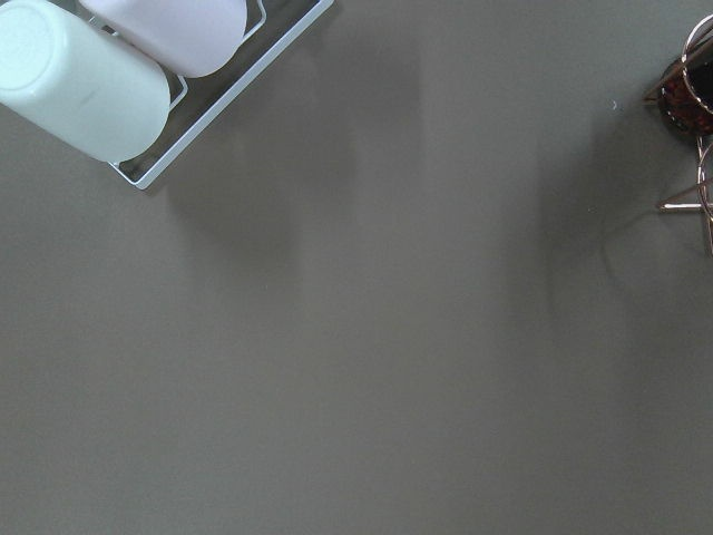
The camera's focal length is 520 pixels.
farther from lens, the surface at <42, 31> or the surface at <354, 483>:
The surface at <354, 483>.
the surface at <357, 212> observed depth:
407 millimetres.
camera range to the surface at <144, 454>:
386 millimetres.
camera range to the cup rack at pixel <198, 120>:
412 millimetres.
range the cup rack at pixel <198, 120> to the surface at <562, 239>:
300 millimetres.
